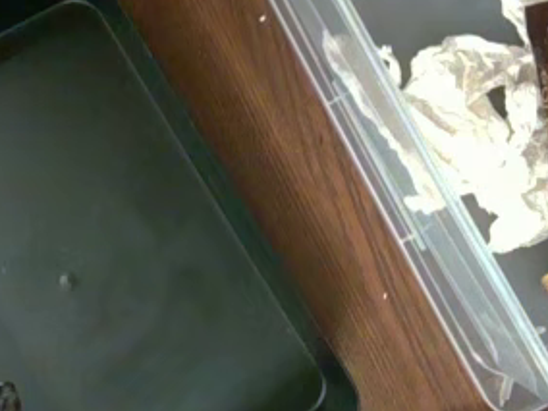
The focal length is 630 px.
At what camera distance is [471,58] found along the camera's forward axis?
0.334 m

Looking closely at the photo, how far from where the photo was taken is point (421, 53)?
33.6 cm

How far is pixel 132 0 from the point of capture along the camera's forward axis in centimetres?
33.7

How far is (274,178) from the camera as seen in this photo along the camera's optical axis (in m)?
0.340

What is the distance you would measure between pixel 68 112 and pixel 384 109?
162mm

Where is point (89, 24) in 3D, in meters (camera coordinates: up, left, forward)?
(0.094, 0.094, 0.332)

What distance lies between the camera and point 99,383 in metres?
0.326

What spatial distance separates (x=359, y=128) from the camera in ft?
1.096

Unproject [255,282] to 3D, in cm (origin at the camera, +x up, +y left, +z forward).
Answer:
(-4.0, 0.9, 33.4)

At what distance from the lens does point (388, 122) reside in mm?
293

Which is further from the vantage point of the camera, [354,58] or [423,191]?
[423,191]

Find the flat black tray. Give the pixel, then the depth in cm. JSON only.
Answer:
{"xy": [64, 269], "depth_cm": 32.7}

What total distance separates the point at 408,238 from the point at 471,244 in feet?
0.310

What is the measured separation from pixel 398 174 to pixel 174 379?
0.158m

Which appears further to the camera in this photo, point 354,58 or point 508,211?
point 508,211

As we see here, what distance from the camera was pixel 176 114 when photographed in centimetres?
32.7

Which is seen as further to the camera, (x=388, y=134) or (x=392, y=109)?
(x=388, y=134)

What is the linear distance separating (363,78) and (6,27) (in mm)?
183
